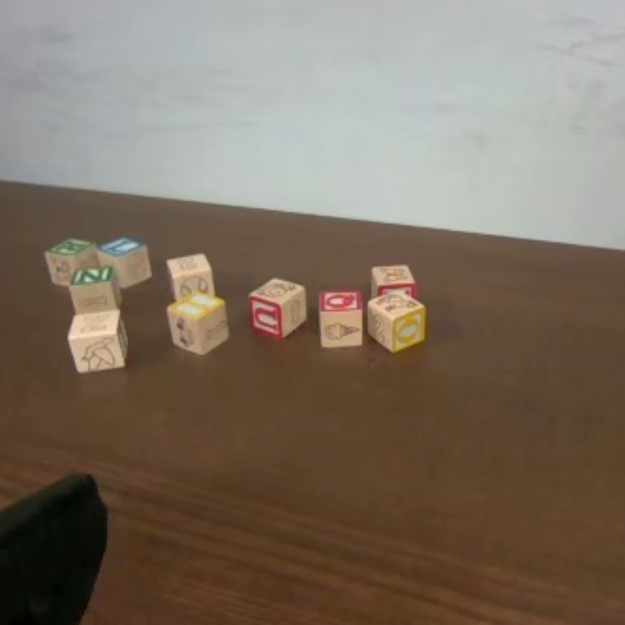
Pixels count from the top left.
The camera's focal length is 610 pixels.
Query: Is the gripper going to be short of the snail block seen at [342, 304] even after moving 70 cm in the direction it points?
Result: no
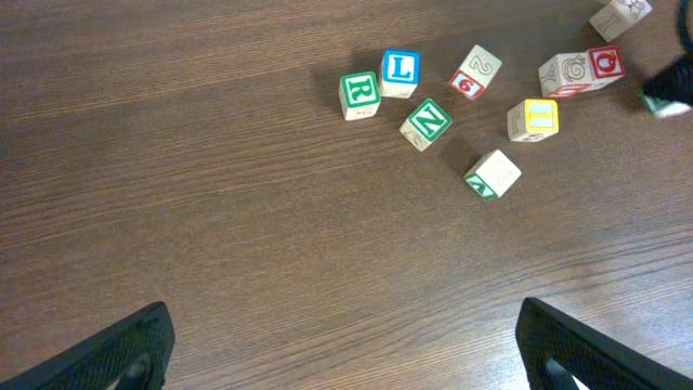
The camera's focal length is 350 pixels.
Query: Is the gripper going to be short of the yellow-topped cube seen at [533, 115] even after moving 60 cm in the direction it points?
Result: no
